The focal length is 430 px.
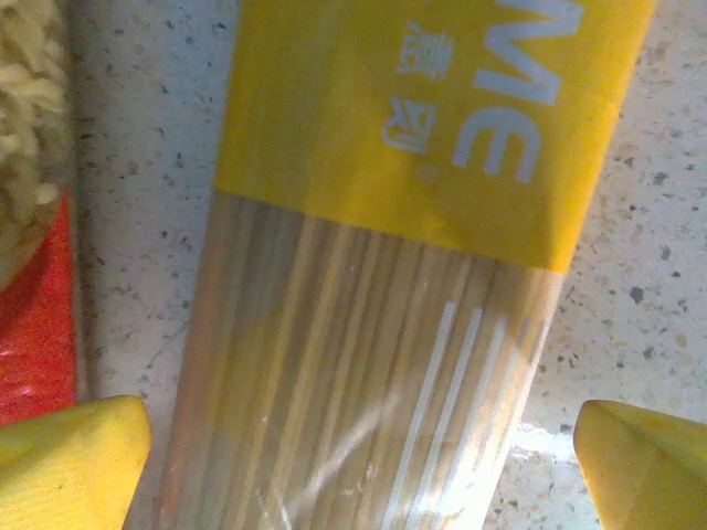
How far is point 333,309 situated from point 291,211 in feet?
0.071

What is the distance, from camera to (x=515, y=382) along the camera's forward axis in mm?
93

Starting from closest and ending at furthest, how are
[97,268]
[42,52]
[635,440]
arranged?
[635,440] < [42,52] < [97,268]

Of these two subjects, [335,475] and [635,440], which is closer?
[635,440]

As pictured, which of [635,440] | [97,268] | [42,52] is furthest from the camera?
[97,268]

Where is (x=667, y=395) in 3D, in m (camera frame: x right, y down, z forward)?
(0.082, 0.034, 0.111)

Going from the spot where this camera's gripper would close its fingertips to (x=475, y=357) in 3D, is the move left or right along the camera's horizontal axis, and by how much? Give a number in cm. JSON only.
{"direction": "right", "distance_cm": 2.4}

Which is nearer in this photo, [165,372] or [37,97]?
[37,97]

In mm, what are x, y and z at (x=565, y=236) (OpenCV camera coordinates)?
(43, -6, 86)

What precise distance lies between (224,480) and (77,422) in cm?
3.7

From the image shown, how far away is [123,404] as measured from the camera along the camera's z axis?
8.5 cm

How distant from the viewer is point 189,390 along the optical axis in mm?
102

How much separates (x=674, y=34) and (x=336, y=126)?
0.081 meters

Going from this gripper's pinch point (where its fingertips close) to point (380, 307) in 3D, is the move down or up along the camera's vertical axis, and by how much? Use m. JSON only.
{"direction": "up", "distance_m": 0.026}

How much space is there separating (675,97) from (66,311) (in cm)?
15.5

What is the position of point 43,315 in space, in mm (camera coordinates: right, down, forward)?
(-73, 12, 100)

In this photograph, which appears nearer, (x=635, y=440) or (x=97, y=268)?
(x=635, y=440)

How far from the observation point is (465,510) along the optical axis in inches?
3.85

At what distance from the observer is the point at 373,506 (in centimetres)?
9.5

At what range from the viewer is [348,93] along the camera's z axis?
0.266 ft

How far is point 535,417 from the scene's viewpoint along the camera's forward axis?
0.115m

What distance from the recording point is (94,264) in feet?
0.397

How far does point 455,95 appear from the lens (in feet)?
0.258

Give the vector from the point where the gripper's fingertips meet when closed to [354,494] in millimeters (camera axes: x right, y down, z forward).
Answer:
(-1, 17, 2)

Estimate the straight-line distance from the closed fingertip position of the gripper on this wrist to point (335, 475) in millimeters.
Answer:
13

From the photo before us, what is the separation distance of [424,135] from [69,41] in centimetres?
9.0

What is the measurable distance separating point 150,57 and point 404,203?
0.079m
